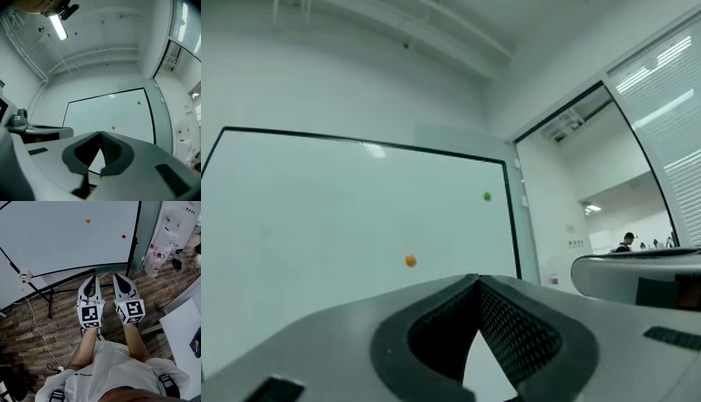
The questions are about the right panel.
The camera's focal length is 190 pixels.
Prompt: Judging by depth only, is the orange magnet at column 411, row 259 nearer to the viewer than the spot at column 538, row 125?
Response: yep

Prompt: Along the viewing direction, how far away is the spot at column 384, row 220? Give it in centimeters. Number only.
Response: 54.9

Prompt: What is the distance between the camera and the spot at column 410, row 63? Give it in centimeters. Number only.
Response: 171.6

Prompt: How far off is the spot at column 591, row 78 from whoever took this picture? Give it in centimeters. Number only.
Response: 100.7

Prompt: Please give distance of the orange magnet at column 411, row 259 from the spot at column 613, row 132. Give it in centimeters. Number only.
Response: 295.2

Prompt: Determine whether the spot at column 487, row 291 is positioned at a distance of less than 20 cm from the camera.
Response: yep

